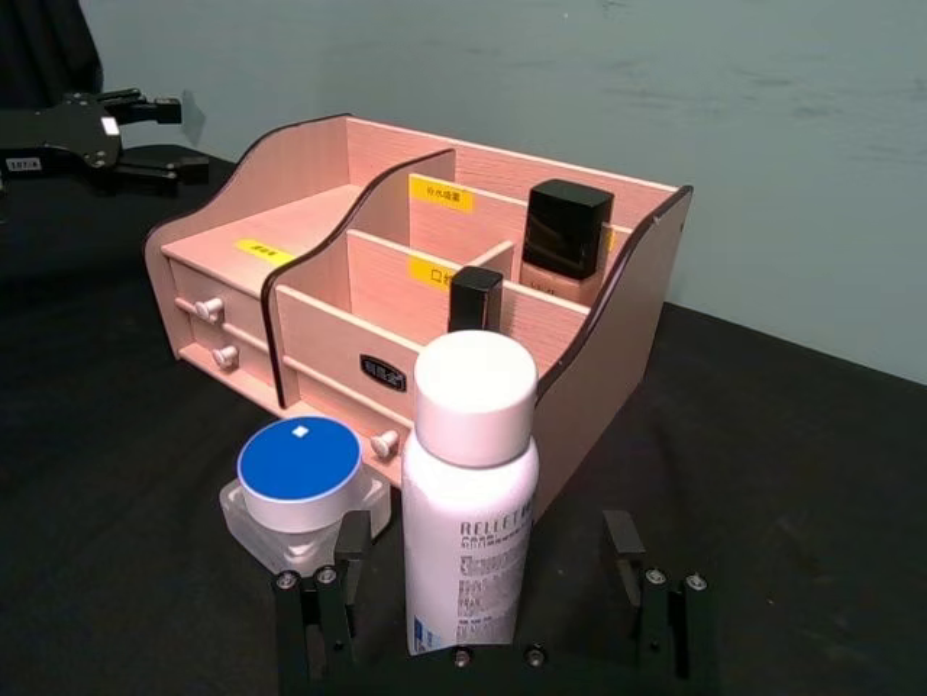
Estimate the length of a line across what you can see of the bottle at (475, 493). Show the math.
Real size ≈ 4.1 cm
Edges: (401, 493), (533, 493)
Size in pixels = 533 − 401 = 132 px
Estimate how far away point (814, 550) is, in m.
0.287
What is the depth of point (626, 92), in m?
0.456
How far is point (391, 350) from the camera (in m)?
0.274
